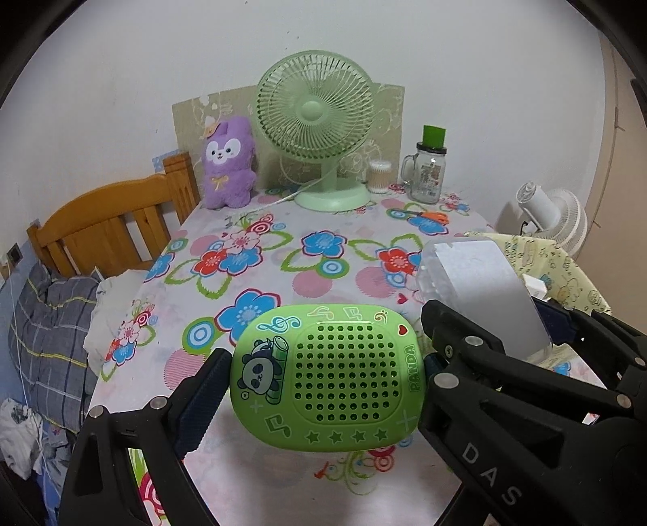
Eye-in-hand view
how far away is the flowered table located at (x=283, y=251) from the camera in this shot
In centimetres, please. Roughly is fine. The flowered table located at (x=283, y=251) has a depth from the camera of 40 cm.
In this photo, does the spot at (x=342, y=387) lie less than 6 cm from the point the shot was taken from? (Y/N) N
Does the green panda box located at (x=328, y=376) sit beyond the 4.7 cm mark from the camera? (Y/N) Y
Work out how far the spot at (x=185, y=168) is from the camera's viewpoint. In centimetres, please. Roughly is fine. The spot at (x=185, y=168) is at a depth of 51 cm.
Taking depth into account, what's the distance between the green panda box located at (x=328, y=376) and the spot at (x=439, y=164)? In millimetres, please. The straight-line distance between the green panda box located at (x=328, y=376) and the spot at (x=439, y=164) is 546 mm.
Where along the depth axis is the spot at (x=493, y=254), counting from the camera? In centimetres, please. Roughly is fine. The range from the camera to the spot at (x=493, y=254) is 12 cm.
